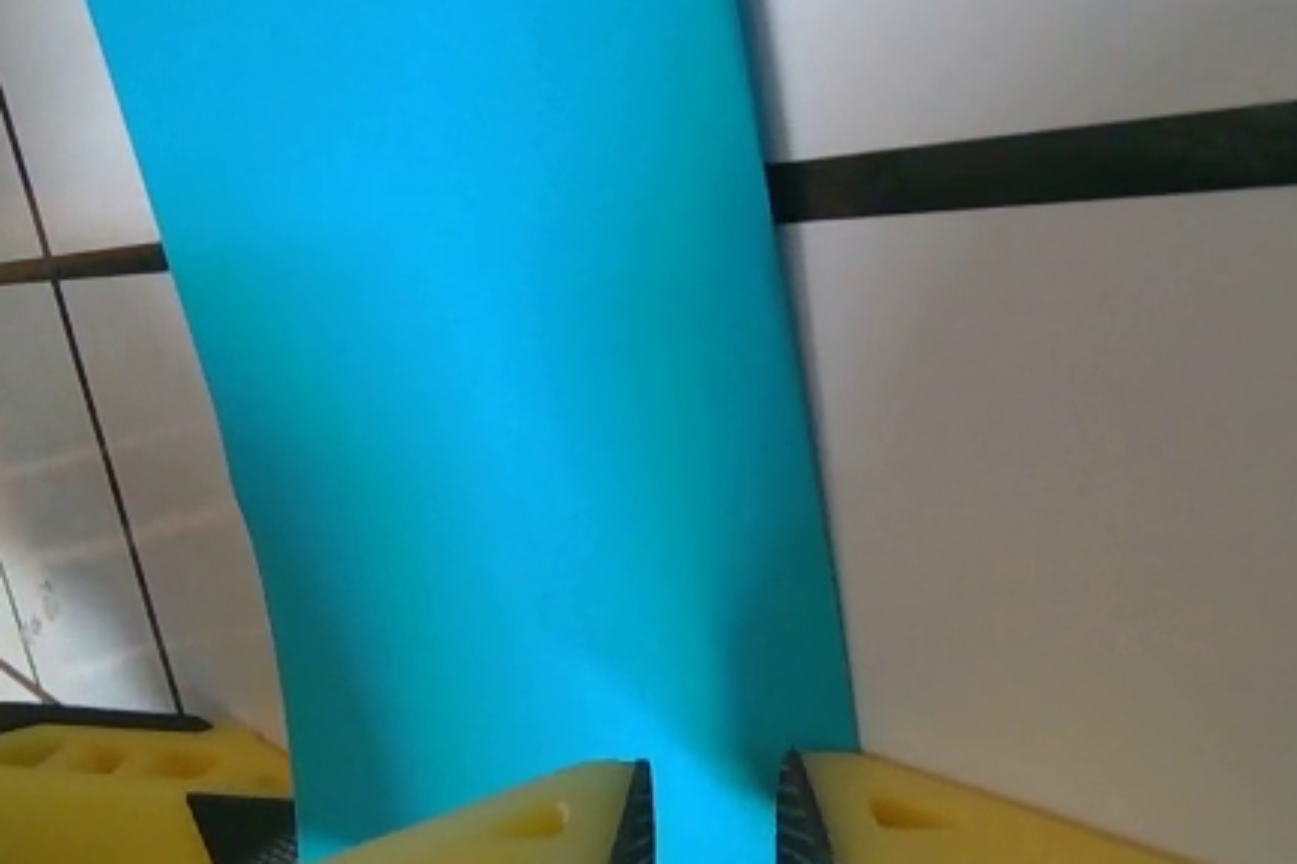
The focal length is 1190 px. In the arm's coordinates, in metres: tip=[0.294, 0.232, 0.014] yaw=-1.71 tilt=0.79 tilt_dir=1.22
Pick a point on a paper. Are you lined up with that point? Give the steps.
Paper: pixel (458, 245)
Going straight down, the gripper lands at: (755, 794)
Error right in the picture ≈ -0.033 m
Error up in the picture ≈ 0.041 m
Picture right, in the arm's axes = (cos(yaw), sin(yaw)) = (cos(-1.71), sin(-1.71)) = (-0.139, -0.990)
Picture up, in the arm's axes = (-sin(yaw), cos(yaw)) = (0.990, -0.139)
Move = error right * picture right + error up * picture up = -0.033 * (-0.139, -0.990) + 0.041 * (0.990, -0.139) = (0.045, 0.027) m
Goal = tip + move = (0.294, 0.232) + (0.045, 0.027) = (0.339, 0.259) m
Distance to move = sqrt(0.045^2 + 0.027^2) = 0.052 m
Lined up (within 0.02 m)? 0.052 >= 0.02, so no
